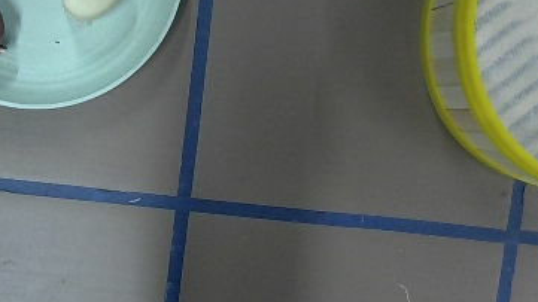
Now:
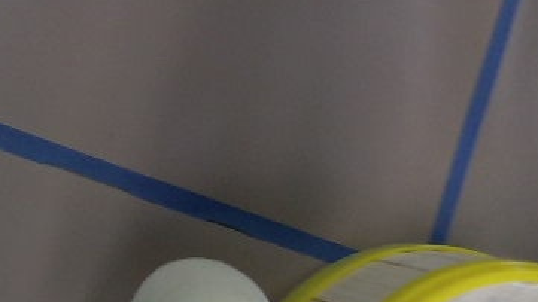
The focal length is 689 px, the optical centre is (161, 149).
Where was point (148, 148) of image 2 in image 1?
out of view
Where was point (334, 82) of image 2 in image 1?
out of view
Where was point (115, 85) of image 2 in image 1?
out of view
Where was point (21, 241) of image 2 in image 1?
out of view
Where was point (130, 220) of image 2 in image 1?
out of view
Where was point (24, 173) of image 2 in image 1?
out of view
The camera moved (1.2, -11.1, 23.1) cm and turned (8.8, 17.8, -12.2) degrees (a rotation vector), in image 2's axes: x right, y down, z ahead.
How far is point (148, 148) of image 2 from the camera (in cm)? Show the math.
Match in image 1: out of view, so can't triangulate
Depth by eye ~ 29.2 cm
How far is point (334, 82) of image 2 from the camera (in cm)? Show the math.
Match in image 1: out of view, so can't triangulate
Depth by eye ~ 32.3 cm
